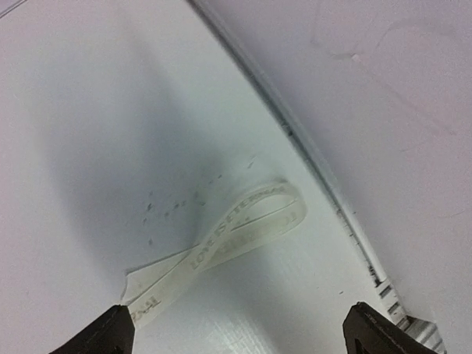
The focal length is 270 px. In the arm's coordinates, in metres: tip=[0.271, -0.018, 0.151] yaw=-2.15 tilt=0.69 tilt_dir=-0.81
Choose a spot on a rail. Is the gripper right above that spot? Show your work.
Rail: at (306, 149)
Going straight down, the gripper lands at: (210, 274)
Error right in the picture ≈ 0.102 m
Error up in the picture ≈ 0.128 m
Picture right, in the arm's axes = (cos(yaw), sin(yaw)) = (cos(-2.15), sin(-2.15)) = (-0.547, -0.837)
Picture up, in the arm's axes = (-sin(yaw), cos(yaw)) = (0.837, -0.547)
Move = error right × picture right + error up × picture up = 0.102 × (-0.547, -0.837) + 0.128 × (0.837, -0.547) = (0.051, -0.155) m
Goal = tip + move = (0.271, -0.018) + (0.051, -0.155) = (0.322, -0.173) m
Length of the move = √(0.051² + (-0.155)²) = 0.163 m
Lined up (within 0.02 m)? 0.163 ≥ 0.02, so no
